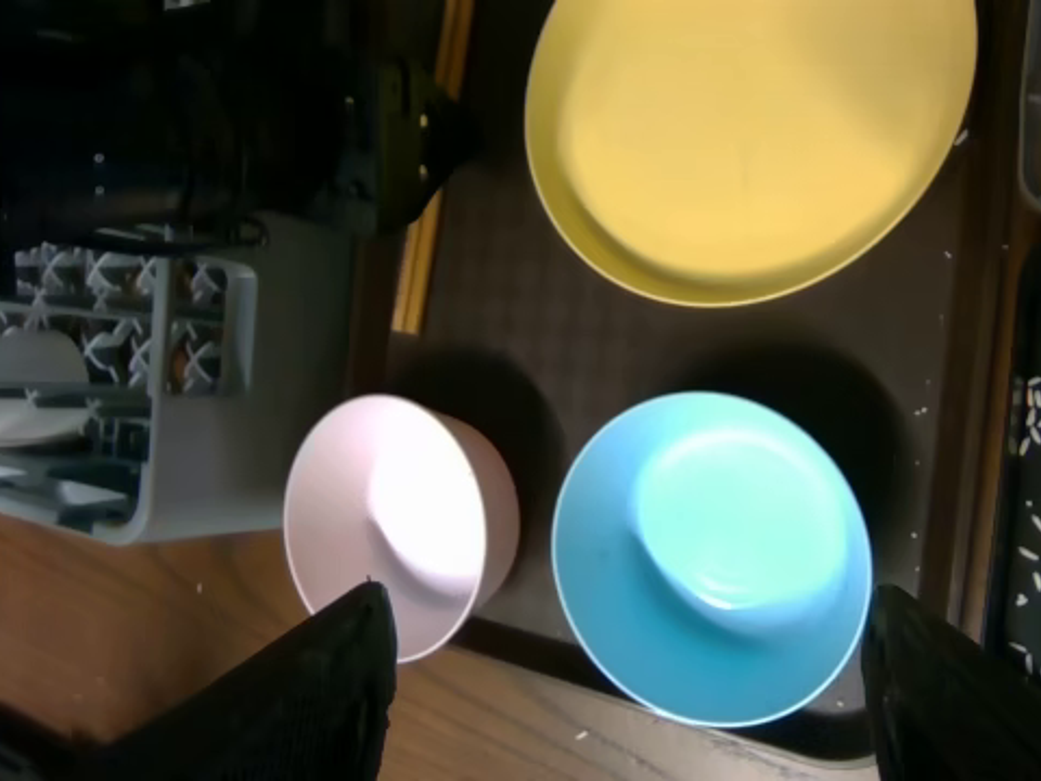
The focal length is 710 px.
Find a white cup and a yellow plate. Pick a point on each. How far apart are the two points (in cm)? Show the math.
White cup: at (402, 510), depth: about 36.5 cm
Yellow plate: at (744, 120), depth: about 29.6 cm
Gap in the image plane: about 24.2 cm
Depth gap = 36.5 - 29.6 = 6.9 cm
Straight-line distance = sqrt(gap in the image plane^2 + depth gap^2) = sqrt(24.2^2 + 6.9^2) = 25.2 cm
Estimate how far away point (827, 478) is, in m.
0.259
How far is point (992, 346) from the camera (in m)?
0.256
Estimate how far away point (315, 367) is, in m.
0.376
